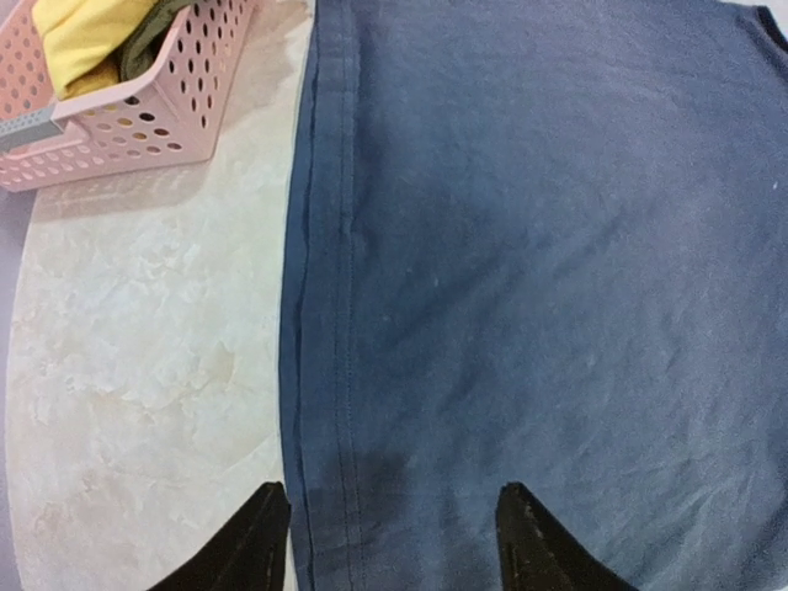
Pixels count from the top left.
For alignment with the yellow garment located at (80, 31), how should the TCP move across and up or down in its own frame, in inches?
It's 5.7in to the left and 5.5in up.
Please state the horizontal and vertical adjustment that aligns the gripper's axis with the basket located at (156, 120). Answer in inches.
Shift 4.7in to the left and 3.5in up.
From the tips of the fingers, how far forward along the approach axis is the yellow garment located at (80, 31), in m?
Something like 0.107m.
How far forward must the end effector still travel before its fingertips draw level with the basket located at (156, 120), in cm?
That'd be 13.4cm.
